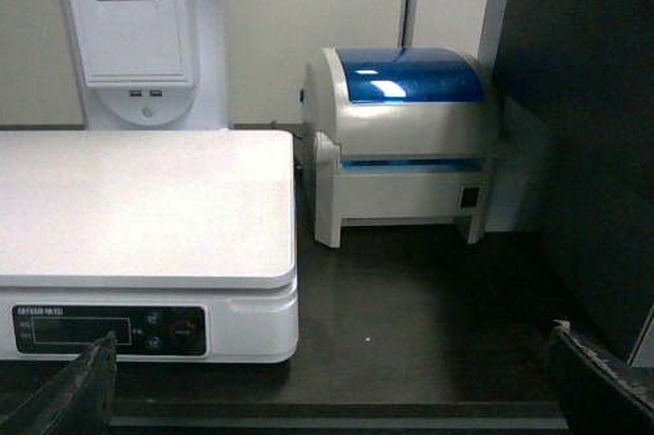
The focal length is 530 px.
Figure out whether the blue lid lies left or right of the hand.
=> right
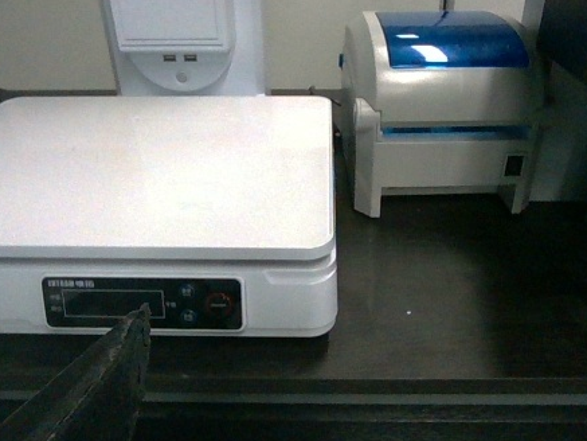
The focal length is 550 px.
Figure out whether the blue lid lies left or right of the hand.
=> right
